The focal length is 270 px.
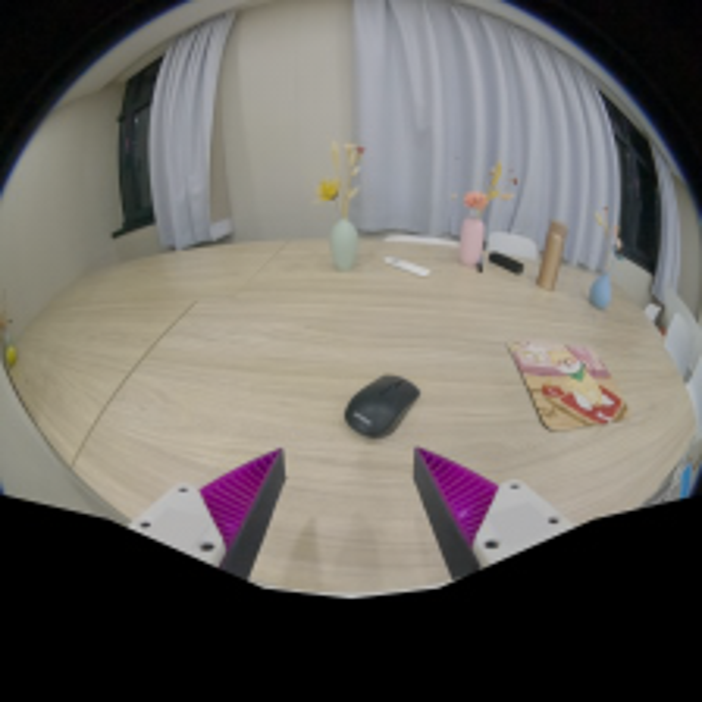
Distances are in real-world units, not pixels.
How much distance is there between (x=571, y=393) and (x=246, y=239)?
61.06 inches

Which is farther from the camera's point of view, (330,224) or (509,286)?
(330,224)

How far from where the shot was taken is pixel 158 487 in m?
0.23

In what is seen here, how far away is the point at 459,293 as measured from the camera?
1.984 feet

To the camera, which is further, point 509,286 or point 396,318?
point 509,286

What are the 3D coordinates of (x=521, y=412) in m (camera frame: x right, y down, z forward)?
(0.239, 0.087, 0.325)

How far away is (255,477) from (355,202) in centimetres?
130.4

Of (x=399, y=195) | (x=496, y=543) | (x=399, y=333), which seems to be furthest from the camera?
(x=399, y=195)

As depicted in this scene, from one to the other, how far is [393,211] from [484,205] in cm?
68.4

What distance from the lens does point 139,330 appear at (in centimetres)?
49.5

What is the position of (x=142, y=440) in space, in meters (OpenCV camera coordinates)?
(-0.290, 0.125, 0.279)

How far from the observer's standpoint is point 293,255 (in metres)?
0.81

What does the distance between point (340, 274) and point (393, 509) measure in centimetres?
56.9

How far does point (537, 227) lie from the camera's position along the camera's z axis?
1128 millimetres

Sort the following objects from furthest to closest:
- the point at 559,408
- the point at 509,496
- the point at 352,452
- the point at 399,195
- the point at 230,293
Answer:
the point at 399,195 → the point at 230,293 → the point at 559,408 → the point at 352,452 → the point at 509,496

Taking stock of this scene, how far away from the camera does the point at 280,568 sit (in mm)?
184

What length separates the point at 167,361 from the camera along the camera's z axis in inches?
16.19

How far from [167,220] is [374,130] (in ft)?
3.83

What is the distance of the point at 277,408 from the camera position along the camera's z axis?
13.46 inches

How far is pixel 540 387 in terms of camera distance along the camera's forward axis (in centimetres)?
35.5

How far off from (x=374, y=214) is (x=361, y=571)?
1331 mm

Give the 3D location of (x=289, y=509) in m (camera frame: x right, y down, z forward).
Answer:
(-0.062, 0.159, 0.237)
